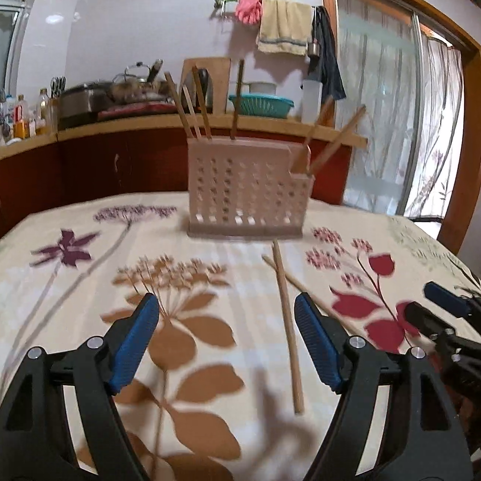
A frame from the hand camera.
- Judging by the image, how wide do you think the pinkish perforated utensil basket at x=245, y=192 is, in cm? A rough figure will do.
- I'd estimate 18 cm.
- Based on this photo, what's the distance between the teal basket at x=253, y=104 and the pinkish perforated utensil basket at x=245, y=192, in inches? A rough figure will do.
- I get 28 in.
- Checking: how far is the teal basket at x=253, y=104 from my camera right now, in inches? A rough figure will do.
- Depth: 32 in.
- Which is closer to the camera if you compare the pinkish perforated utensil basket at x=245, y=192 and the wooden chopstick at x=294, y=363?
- It's the wooden chopstick.
